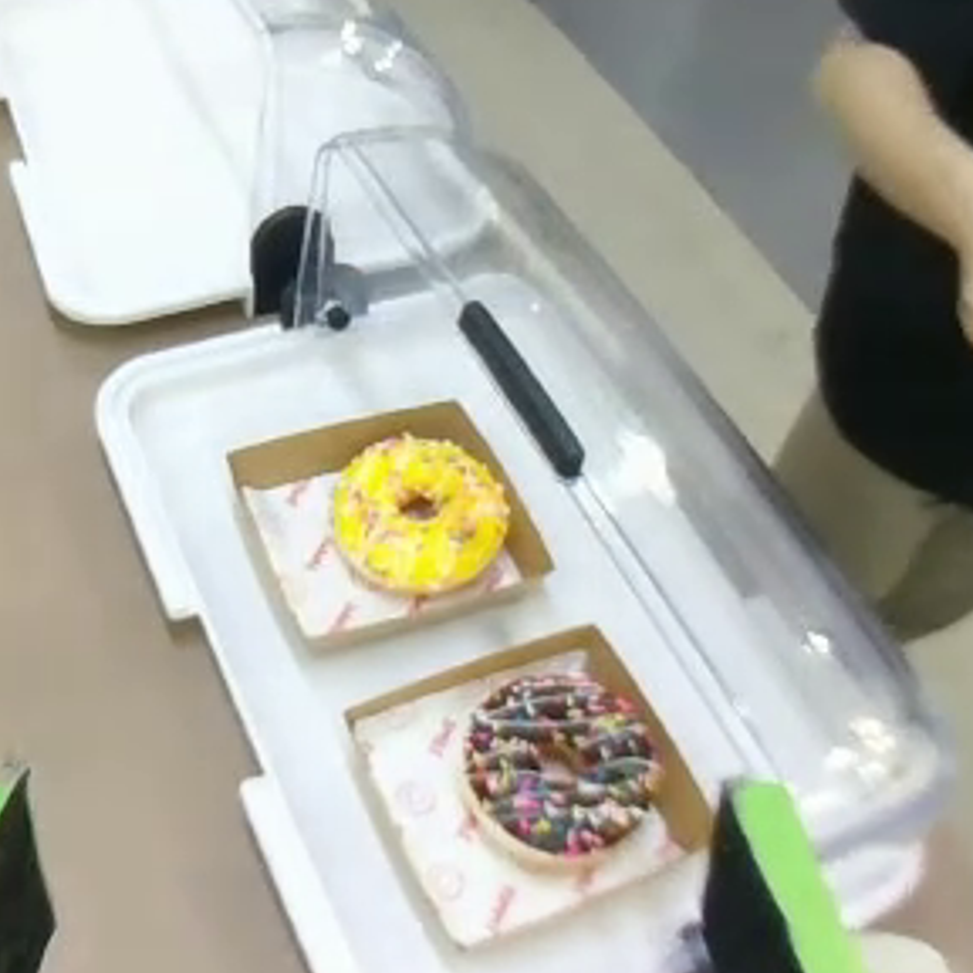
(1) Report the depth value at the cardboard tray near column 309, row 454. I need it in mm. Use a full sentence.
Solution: The depth of the cardboard tray near column 309, row 454 is 682 millimetres.
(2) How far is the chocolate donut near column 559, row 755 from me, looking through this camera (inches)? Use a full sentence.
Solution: The camera sees the chocolate donut near column 559, row 755 at a depth of 21.7 inches.
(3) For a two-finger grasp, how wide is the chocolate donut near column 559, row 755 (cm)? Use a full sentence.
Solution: Measured across, the chocolate donut near column 559, row 755 comes to 9.3 centimetres.
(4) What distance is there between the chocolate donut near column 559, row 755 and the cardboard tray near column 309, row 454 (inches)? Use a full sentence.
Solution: distance from the chocolate donut near column 559, row 755 to the cardboard tray near column 309, row 454 is roughly 8.9 inches
